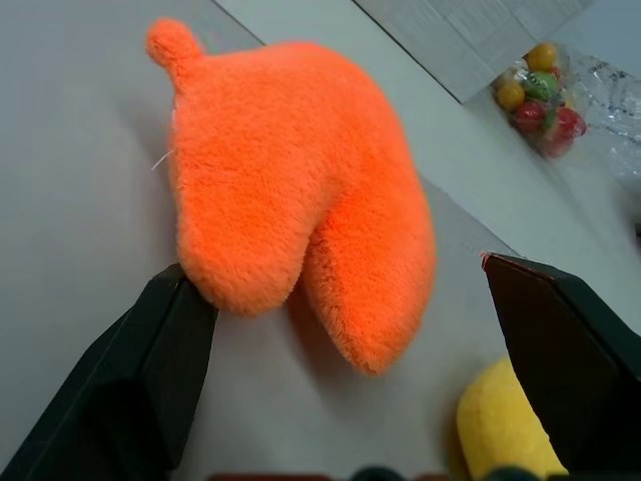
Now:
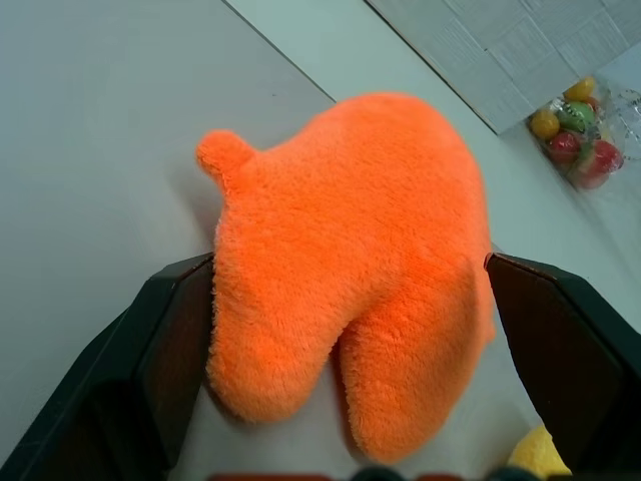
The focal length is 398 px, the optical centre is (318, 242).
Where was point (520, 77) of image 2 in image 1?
[479, 44]
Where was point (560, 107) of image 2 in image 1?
[524, 77]
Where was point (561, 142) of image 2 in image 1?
[526, 111]
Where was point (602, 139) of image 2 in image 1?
[565, 107]
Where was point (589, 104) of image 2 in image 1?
[552, 73]
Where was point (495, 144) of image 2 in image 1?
[460, 113]
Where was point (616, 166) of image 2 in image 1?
[579, 131]
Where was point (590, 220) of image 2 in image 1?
[558, 187]
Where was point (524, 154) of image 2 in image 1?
[490, 124]
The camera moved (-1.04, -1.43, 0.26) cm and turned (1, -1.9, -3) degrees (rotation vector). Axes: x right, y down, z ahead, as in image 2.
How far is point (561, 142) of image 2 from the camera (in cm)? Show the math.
In image 1: (526, 111)
Lens distortion: small
Corrected for the turn = (526, 111) rotated by (-1, 1.9, 3) degrees = (548, 128)
Shift in y = 128 - 142 = -14 px
Pixels from centre = 128 - 242 = -114 px
Depth = (focal length × move down - pixels from centre × move ahead) / shift = (398 × (-1.43) - (-114) × 0.26) / (-14) = (-569.14 - (-29.64)) / (-14) = -539.5 / (-14) = 38.5 cm
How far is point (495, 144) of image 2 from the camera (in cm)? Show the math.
In image 1: (460, 113)
Lens distortion: small
Corrected for the turn = (460, 113) rotated by (-1, 1.9, 3) degrees = (481, 127)
Shift in y = 127 - 144 = -17 px
Pixels from centre = 127 - 242 = -115 px
Depth = (focal length × move down - pixels from centre × move ahead) / shift = (398 × (-1.43) - (-115) × 0.26) / (-17) = (-569.14 - (-29.9)) / (-17) = -539.24 / (-17) = 31.7 cm
